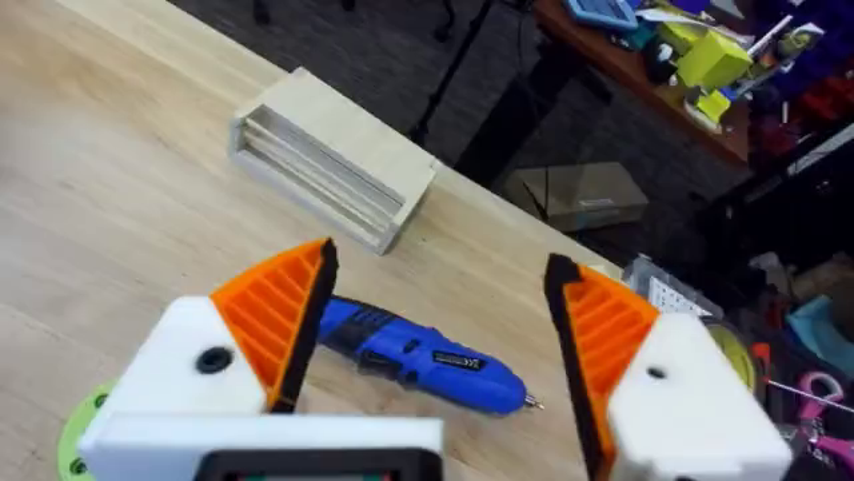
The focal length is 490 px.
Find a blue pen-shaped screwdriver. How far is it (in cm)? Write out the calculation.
Pixel: (420, 354)
Opposite edges: (415, 388), (437, 331)
Size in pixels = √((437 − 415)² + (388 − 331)²) = 61 px
Real size ≈ 5.1 cm
Distance = focal length × real size / size in pixels = 490 × 5.1 / 61 = 41.0 cm
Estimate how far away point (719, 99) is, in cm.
127.1
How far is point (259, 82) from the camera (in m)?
0.552
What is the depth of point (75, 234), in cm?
38.3
